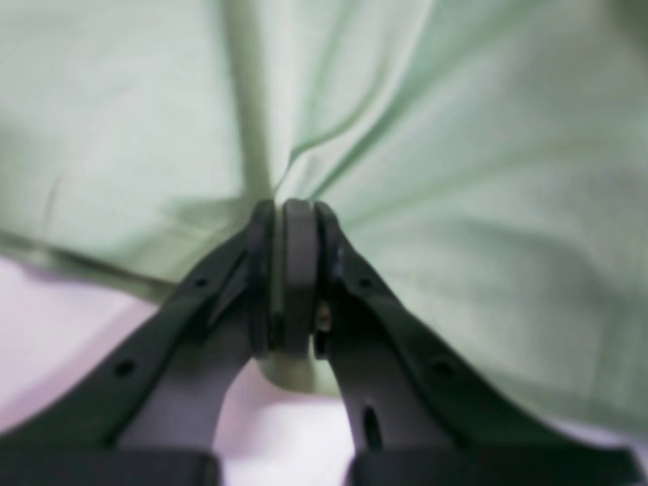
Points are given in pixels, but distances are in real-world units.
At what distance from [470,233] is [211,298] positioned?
9.8 cm

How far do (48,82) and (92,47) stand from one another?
1.8 cm

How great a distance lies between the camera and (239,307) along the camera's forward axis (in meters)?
0.087

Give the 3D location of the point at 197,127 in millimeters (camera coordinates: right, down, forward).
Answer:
(-43, -39, 121)

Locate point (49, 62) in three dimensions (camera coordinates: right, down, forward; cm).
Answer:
(-9.1, -6.0, 11.3)

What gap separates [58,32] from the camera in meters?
0.113

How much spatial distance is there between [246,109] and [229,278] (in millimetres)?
65

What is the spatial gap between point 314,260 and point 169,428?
4.7 centimetres

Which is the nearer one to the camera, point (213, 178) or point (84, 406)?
point (84, 406)

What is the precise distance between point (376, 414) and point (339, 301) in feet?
0.084

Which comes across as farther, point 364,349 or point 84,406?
point 364,349

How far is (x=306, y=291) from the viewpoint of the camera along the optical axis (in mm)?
89

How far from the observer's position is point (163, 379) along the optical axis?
59mm

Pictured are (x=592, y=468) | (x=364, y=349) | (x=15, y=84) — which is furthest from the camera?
(x=15, y=84)

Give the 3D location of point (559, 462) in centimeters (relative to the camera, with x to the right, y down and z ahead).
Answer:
(2.6, 2.5, 4.3)

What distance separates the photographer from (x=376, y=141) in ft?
0.427

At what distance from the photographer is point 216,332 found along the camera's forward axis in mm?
79

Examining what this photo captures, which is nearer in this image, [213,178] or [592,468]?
[592,468]

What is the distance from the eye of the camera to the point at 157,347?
0.206 ft

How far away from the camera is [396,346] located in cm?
6.8

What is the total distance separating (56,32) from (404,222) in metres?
0.133

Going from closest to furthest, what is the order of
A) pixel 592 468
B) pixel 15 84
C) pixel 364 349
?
pixel 592 468
pixel 364 349
pixel 15 84

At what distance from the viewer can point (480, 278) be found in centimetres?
13.8
